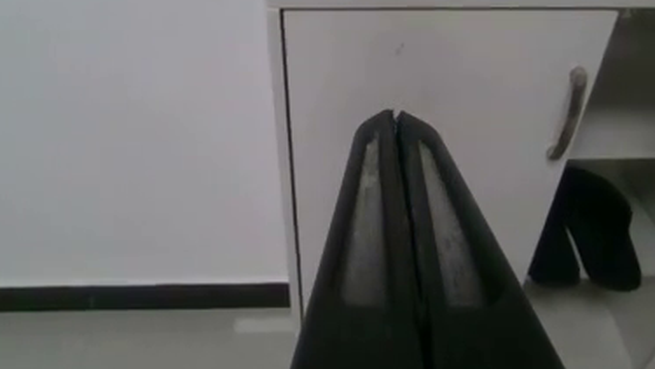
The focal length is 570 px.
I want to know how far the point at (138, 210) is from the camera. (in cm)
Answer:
Close to 98.5 cm.
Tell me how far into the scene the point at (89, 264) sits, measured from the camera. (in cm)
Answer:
108.3 cm or so.
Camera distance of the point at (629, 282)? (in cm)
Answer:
Maybe 75.5 cm.
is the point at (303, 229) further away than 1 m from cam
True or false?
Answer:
false
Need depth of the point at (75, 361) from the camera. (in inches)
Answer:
Looks like 43.4 in.
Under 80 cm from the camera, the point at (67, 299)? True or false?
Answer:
false
